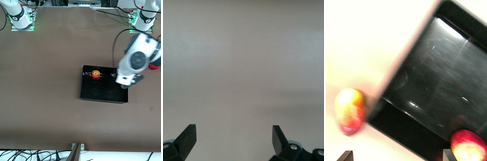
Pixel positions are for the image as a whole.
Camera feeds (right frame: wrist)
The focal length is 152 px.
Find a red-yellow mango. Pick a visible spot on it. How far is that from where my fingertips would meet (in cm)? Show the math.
Where the fingertips would meet: at (399, 153), depth: about 16.4 cm
Red-yellow mango: at (350, 111), depth: about 34.7 cm
Ahead = object depth - fingertip depth = 34.7 - 16.4 = 18.3 cm
Right of the fingertips: about -12.4 cm
Down from the fingertips: about -2.6 cm
Straight-line distance = sqrt(ahead^2 + right^2 + down^2) = sqrt(18.3^2 + (-12.4)^2 + (-2.6)^2) = 22.3 cm
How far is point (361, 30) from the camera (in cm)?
32.3
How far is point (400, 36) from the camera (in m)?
0.315
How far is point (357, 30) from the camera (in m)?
0.325
